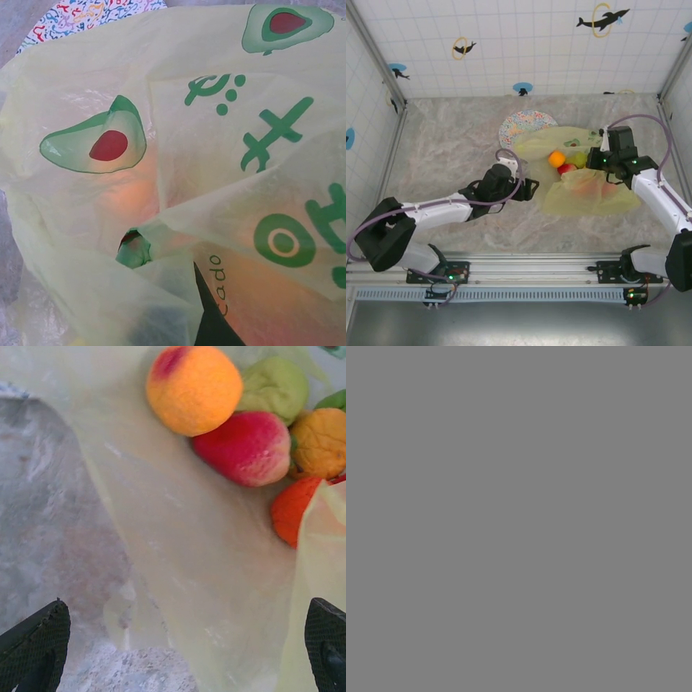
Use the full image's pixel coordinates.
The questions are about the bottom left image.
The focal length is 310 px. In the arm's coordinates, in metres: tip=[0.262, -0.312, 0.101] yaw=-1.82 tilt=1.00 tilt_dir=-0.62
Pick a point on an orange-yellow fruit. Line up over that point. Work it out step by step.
Orange-yellow fruit: at (193, 388)
Spot straight below the gripper: (103, 630)
Offset right in the picture ≈ 0.027 m
Offset up in the picture ≈ 0.143 m
Picture right, in the arm's axes = (cos(yaw), sin(yaw)) = (cos(-1.82), sin(-1.82)) = (-0.247, -0.969)
Picture up, in the arm's axes = (-sin(yaw), cos(yaw)) = (0.969, -0.247)
Move = offset right × picture right + offset up × picture up = 0.027 × (-0.247, -0.969) + 0.143 × (0.969, -0.247) = (0.132, -0.061) m
Goal = tip + move = (0.262, -0.312) + (0.132, -0.061) = (0.394, -0.373) m
Length of the move = √(0.132² + (-0.061)²) = 0.145 m
Lined up before the move (within 0.02 m)? 0.145 ≥ 0.02, so no
